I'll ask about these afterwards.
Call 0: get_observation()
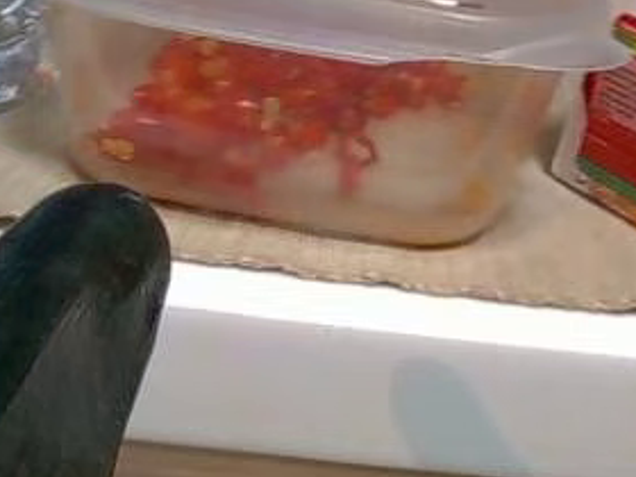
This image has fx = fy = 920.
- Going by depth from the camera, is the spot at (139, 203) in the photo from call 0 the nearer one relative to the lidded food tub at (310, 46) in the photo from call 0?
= yes
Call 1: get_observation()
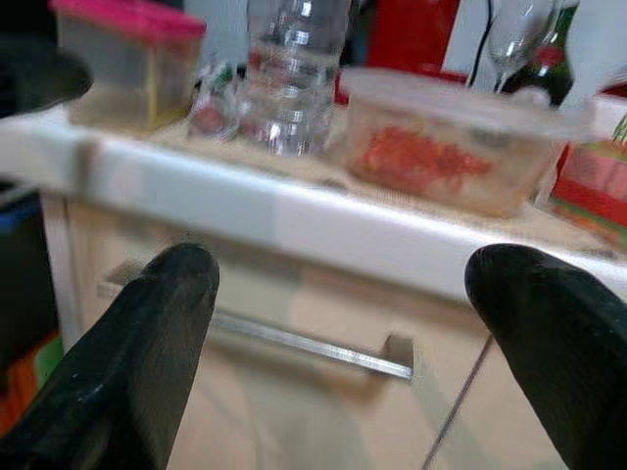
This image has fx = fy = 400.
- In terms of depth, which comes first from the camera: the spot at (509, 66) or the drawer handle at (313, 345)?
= drawer handle at (313, 345)
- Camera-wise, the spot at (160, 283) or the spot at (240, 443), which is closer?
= spot at (160, 283)
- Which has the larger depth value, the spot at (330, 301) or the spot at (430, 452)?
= spot at (430, 452)
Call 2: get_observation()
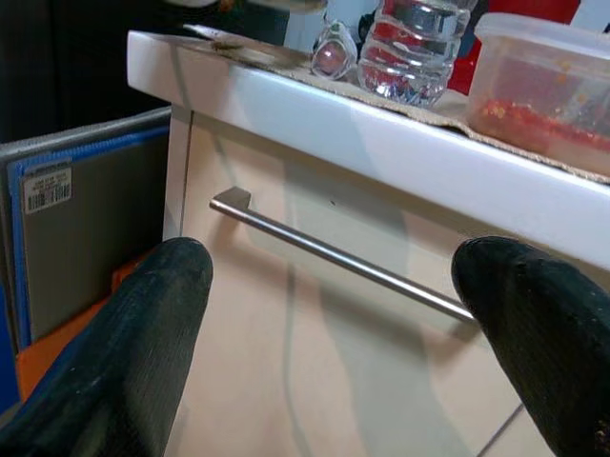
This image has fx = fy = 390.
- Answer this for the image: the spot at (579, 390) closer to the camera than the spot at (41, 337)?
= yes
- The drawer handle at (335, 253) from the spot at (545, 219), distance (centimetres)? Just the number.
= 10.5
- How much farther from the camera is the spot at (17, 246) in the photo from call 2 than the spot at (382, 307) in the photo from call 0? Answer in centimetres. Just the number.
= 6.8
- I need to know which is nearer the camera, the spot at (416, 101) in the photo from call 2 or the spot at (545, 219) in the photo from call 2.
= spot at (545, 219) in the photo from call 2
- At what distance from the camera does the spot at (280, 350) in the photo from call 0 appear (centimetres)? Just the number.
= 18.0
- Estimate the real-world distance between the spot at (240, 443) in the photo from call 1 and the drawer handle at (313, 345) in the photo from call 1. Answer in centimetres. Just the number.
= 13.0
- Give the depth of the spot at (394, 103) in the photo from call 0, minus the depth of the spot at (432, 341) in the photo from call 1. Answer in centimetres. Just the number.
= -3.1
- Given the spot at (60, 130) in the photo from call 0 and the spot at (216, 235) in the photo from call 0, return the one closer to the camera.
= spot at (216, 235) in the photo from call 0
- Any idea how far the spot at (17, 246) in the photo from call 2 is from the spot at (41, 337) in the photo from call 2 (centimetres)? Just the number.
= 9.1
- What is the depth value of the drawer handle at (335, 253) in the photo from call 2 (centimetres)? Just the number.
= 21.7
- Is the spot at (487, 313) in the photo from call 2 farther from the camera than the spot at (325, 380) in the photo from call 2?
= no
